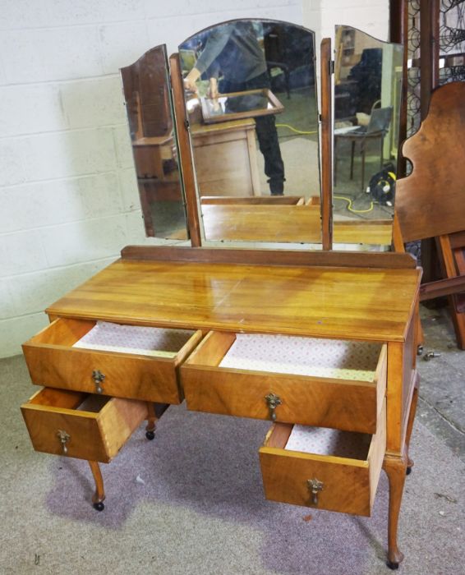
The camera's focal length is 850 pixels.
**Question:** Tell me how far into the scene the wooden furniture piece @ <215, 335> sits, measured from the camera.
**Answer:** ~2.43 meters

**Question:** Estimate the real-world distance between the arched mirror top @ <255, 131> and the triple mirror @ <267, 135>.
**Answer:** ~0.04 meters

**Question:** Could you estimate how far the arched mirror top @ <255, 131> is from the camera?
**Answer:** ~2.72 meters

**Question:** What depth does the camera see the triple mirror @ <267, 135> at?
**Answer:** ~2.71 meters

**Question:** Would you say the spot at pixel <47, 33> sits under 5 meters away from the camera?
**Answer:** yes

